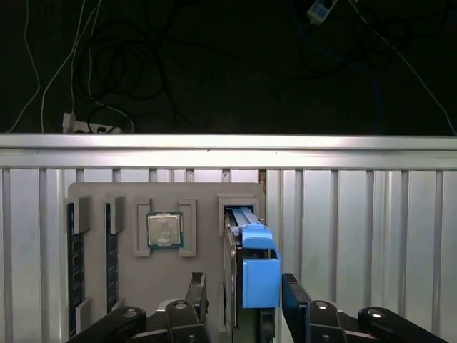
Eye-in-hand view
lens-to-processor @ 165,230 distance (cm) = 29
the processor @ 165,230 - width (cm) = 3
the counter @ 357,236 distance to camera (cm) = 31
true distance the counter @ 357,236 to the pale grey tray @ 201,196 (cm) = 18
